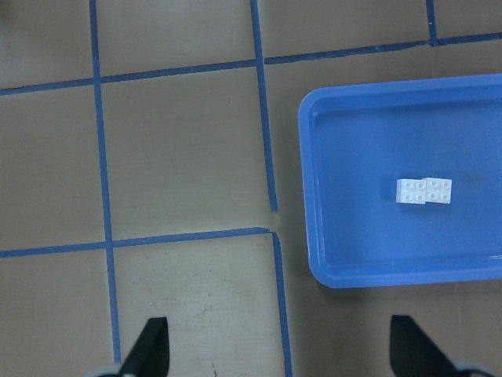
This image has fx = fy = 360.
Input: Considering only width, is the block seen at 410,192 narrow enough to pass between fingers opened to 2 inches? Write 1 for yes and 0 for no.
Output: 1
Input: can you tell me if the blue tray seen at 372,135 is down or up from the block seen at 410,192 in the picture?
Output: up
Input: Without touching the camera, which way should the block seen at 410,192 be moved sideways so that it's centred horizontally in the frame?
Output: left
